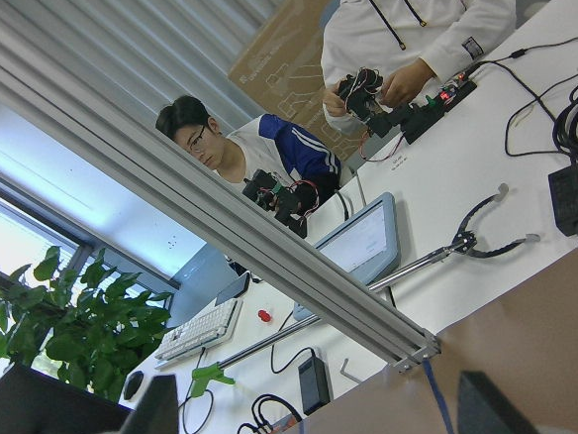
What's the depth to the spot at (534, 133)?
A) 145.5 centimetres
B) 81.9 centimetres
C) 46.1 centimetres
B
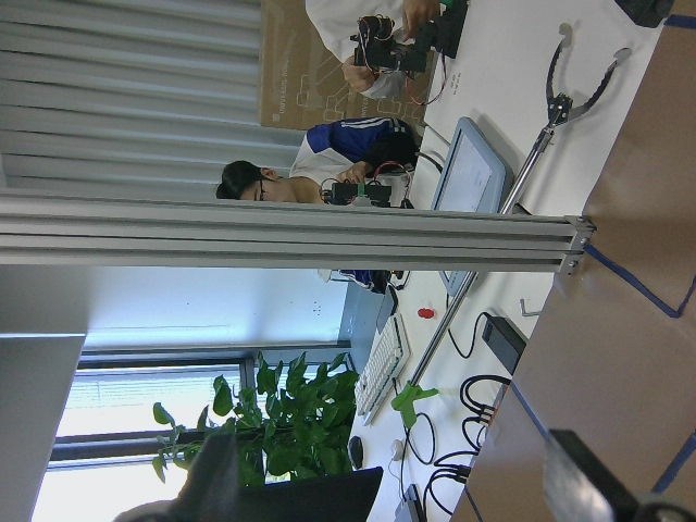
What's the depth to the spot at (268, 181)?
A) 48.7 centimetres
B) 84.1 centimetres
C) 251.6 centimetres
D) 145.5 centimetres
D
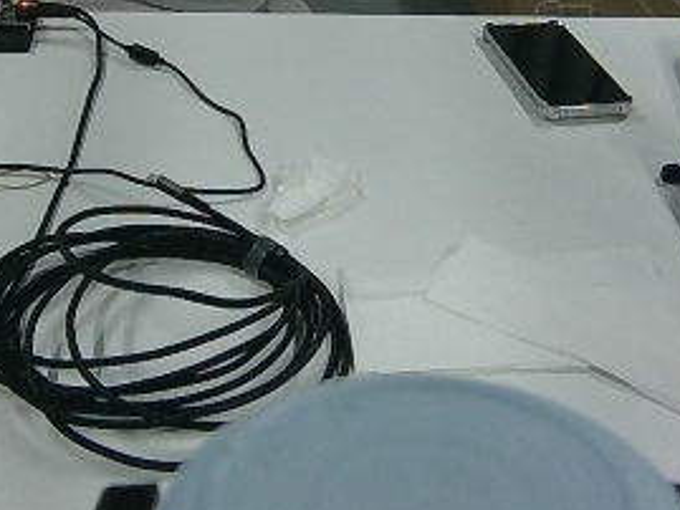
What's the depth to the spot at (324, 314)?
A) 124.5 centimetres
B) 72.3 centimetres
B
